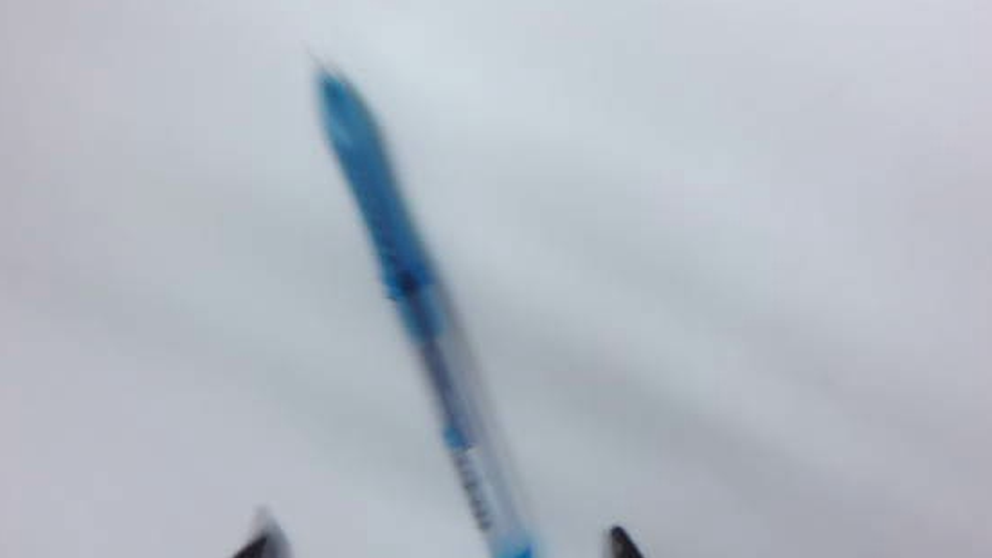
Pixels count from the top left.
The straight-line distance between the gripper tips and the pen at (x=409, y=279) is 0.098 m.
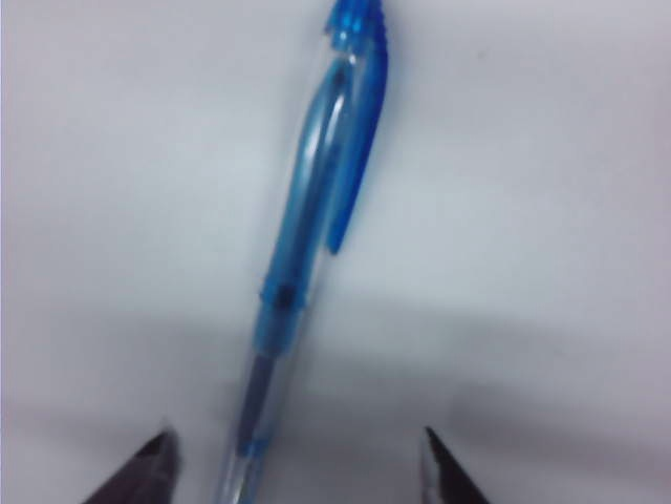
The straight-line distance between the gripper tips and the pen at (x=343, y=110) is 0.068 m.
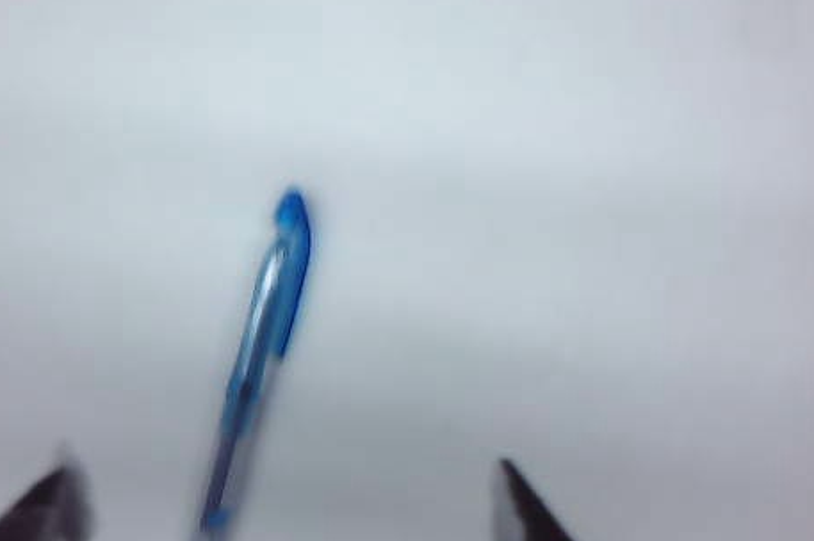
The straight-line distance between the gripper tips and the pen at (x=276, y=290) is 0.164 m.
